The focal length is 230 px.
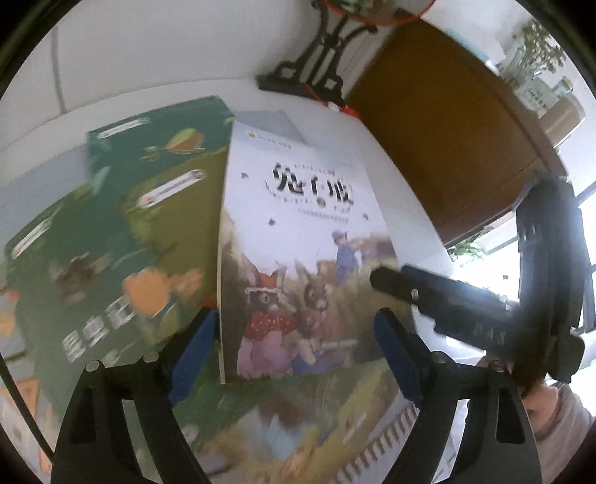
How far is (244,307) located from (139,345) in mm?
75

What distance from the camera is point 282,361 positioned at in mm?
120

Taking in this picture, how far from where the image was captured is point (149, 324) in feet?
0.376

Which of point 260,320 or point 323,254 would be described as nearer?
point 260,320

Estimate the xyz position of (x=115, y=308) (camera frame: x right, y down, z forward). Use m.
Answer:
(-0.116, 0.039, 0.110)

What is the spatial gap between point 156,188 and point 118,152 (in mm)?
73

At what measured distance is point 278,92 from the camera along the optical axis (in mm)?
290

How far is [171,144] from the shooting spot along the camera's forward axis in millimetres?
174

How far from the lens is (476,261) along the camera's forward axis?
4.003 ft

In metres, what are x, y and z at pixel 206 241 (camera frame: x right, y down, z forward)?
(-0.059, -0.005, 0.145)

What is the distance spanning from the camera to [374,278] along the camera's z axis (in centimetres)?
15.2

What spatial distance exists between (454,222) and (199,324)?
1.185 ft

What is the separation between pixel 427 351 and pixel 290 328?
0.080 m

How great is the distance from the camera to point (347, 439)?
13.3cm

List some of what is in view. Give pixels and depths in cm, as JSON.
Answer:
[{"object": "black ornate stand", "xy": [317, 75], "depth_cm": 29.0}]

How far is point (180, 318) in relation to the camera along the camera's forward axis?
0.123 meters

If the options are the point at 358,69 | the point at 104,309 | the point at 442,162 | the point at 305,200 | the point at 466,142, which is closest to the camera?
the point at 104,309

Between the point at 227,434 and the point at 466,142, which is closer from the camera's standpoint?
the point at 227,434
